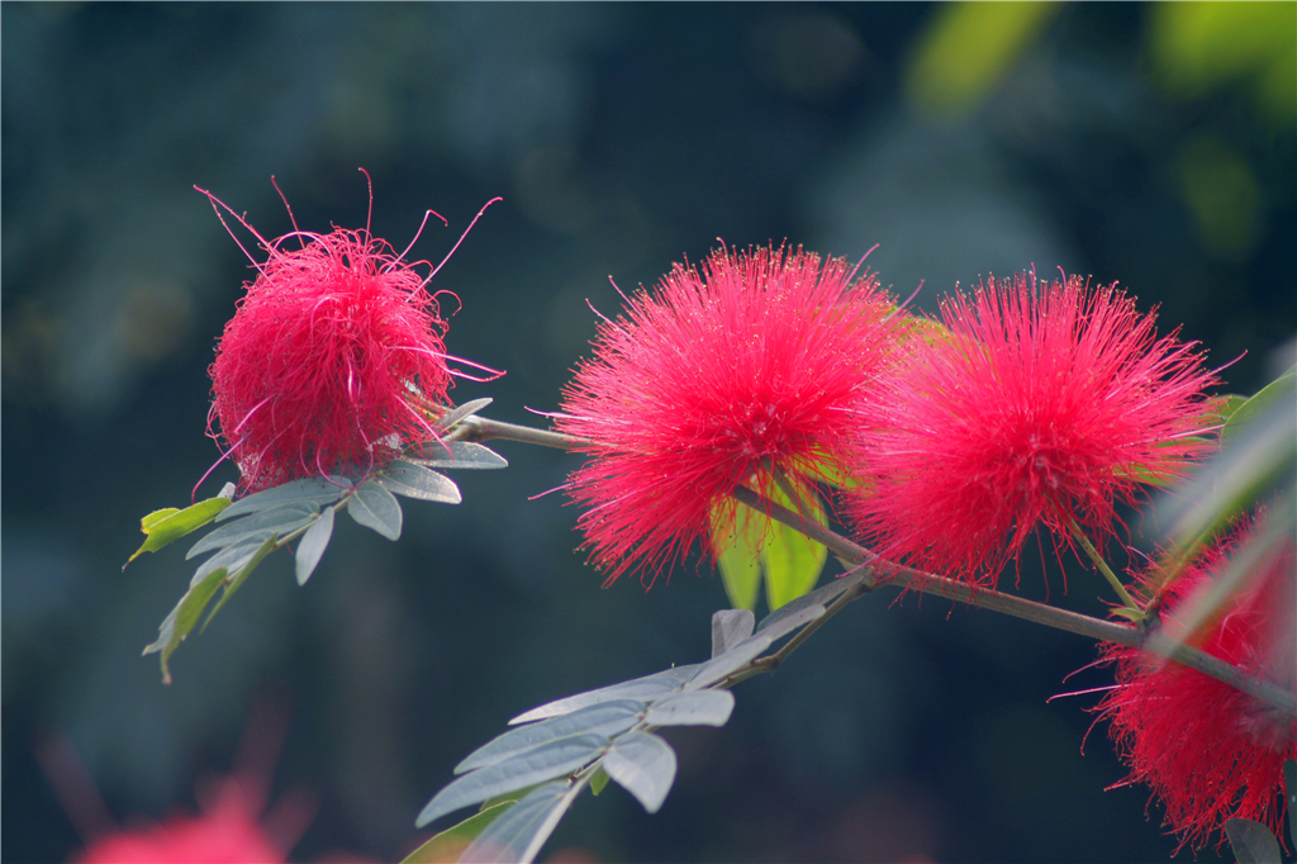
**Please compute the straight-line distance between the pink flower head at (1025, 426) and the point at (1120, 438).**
1.5 cm

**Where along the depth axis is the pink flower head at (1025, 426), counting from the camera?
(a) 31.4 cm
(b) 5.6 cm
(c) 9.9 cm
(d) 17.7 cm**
(d)

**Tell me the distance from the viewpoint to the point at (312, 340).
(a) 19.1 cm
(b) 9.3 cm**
(a)

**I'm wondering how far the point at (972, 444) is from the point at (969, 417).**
0.4 cm

